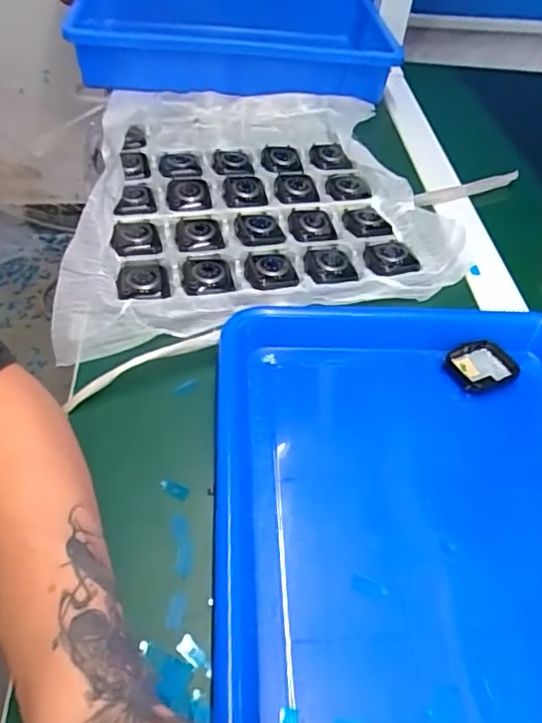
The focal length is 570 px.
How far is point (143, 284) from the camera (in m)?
0.431
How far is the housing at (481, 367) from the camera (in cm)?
40.0
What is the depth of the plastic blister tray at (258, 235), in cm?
52.9
